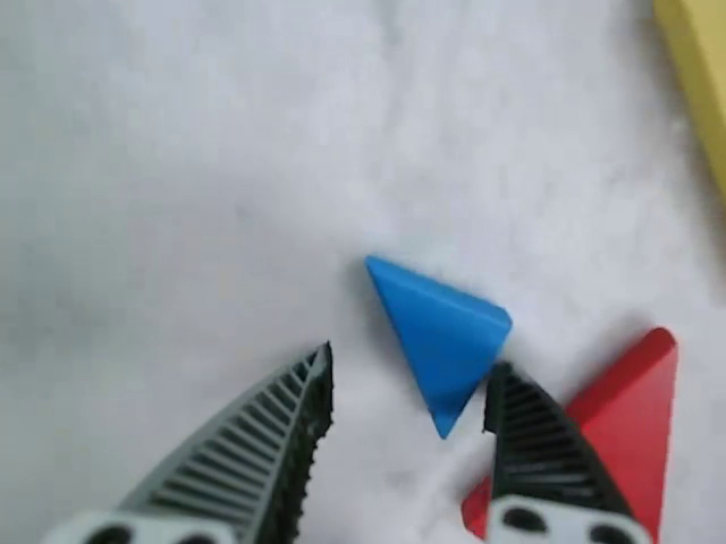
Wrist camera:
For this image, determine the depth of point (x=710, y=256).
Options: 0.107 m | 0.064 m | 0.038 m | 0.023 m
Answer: 0.107 m
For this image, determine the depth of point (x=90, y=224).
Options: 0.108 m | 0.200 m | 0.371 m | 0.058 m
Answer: 0.108 m
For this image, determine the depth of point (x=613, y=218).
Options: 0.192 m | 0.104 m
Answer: 0.104 m
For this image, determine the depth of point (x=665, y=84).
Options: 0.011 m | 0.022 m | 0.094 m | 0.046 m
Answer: 0.094 m
